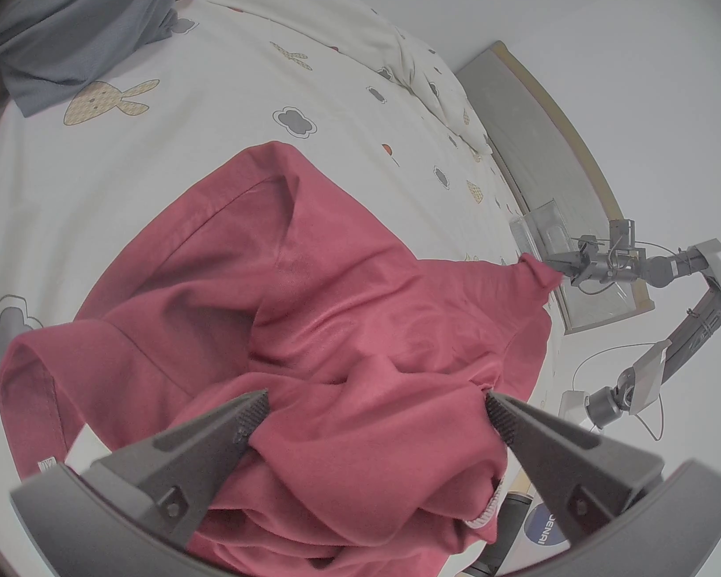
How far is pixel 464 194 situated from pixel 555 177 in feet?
2.457

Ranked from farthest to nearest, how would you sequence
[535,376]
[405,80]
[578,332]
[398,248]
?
[578,332] → [405,80] → [535,376] → [398,248]

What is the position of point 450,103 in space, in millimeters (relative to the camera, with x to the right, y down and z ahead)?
(233, -494, 475)

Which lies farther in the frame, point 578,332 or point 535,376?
point 578,332

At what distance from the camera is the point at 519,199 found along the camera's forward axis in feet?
2.802

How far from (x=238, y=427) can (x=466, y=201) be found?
471mm

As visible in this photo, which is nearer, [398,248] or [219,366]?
[219,366]

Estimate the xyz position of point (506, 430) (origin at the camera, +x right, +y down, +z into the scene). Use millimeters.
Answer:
(55, 55, 68)

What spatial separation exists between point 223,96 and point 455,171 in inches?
17.02

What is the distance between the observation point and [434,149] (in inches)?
15.57

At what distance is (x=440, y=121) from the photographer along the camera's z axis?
20.30 inches

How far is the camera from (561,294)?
0.779 m

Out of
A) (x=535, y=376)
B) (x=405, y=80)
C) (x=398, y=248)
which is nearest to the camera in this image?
(x=398, y=248)

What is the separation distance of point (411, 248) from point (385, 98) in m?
0.337

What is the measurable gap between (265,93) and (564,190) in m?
1.105

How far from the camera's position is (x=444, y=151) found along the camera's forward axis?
1.418 ft

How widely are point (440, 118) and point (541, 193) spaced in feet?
2.098

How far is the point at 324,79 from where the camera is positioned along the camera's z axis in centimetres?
25.5

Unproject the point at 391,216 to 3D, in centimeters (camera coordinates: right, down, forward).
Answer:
(3.2, -7.6, 23.4)

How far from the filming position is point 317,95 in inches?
9.04

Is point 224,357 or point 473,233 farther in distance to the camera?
point 473,233

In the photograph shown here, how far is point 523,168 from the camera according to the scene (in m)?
0.815

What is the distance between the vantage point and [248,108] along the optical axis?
0.164 metres
